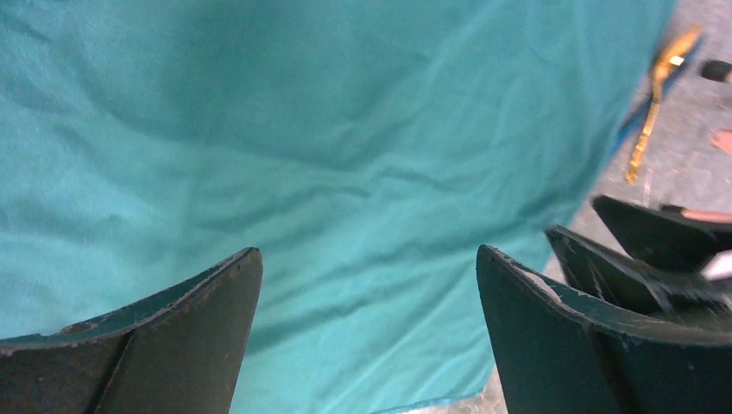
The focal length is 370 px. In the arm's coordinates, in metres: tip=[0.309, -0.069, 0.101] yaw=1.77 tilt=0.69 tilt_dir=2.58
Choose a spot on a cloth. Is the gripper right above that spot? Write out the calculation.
Cloth: at (362, 135)
Where the gripper would land: (294, 189)
Error right in the picture ≈ 0.044 m
Error up in the picture ≈ 0.027 m
Picture right, in the arm's axes = (cos(yaw), sin(yaw)) = (cos(1.77), sin(1.77)) = (-0.198, 0.980)
Picture up, in the arm's axes = (-sin(yaw), cos(yaw)) = (-0.980, -0.198)
Move = error right × picture right + error up × picture up = 0.044 × (-0.198, 0.980) + 0.027 × (-0.980, -0.198) = (-0.035, 0.038) m
Goal = tip + move = (0.309, -0.069) + (-0.035, 0.038) = (0.274, -0.031) m
Distance to move = √((-0.035)² + 0.038²) = 0.052 m
Lined up (within 0.02 m)? 0.052 ≥ 0.02, so no
